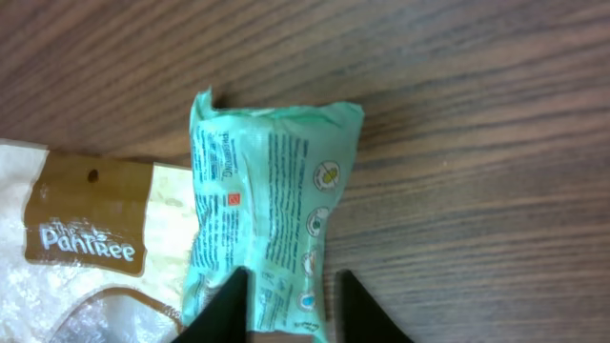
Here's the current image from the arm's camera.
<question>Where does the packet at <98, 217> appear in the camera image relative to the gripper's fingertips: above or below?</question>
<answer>Above.</answer>
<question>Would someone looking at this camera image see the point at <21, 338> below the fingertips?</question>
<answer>Yes.</answer>
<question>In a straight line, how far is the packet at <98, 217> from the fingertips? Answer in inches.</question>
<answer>About 5.1 inches.</answer>
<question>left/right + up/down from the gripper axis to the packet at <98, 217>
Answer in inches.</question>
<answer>Left by 4.3 inches, down by 0.8 inches.</answer>
